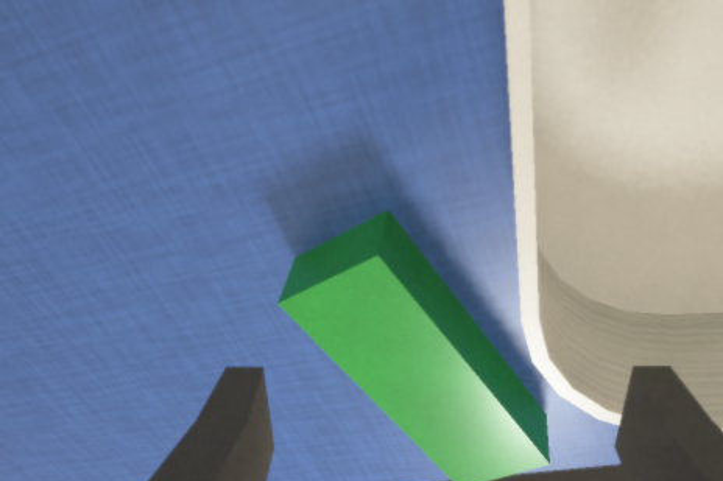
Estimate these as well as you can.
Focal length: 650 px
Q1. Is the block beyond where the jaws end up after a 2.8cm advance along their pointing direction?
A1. Yes.

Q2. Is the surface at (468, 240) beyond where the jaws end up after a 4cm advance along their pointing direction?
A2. Yes.

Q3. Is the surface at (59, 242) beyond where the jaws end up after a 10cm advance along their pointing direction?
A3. No.

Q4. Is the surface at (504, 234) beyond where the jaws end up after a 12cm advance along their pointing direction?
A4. No.

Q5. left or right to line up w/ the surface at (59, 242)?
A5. Left.

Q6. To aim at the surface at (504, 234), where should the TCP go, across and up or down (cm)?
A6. Right 1.9cm, up 1.5cm.

